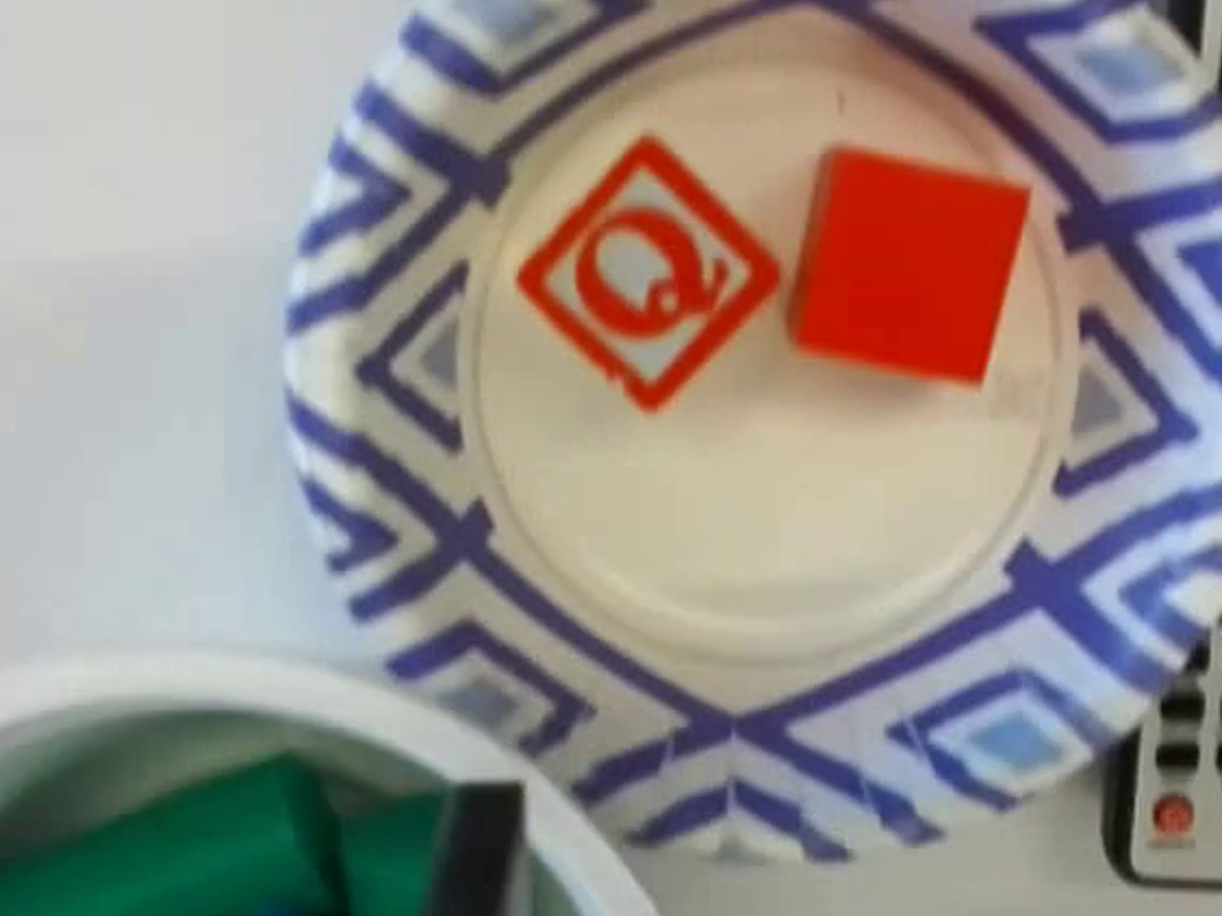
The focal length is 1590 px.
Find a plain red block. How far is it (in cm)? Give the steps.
Position in the image: (914, 268)
Opposite edges: (881, 373), (931, 164)
Size in the image = sqrt((931 - 881)^2 + (373 - 164)^2) = 215 px
Actual size: about 3.2 cm
Distance from the camera = focal length * actual size / size in the image = 1590 * 3.2 / 215 = 23.7 cm
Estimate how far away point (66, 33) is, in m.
0.25
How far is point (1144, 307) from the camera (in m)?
0.25
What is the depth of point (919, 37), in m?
0.24
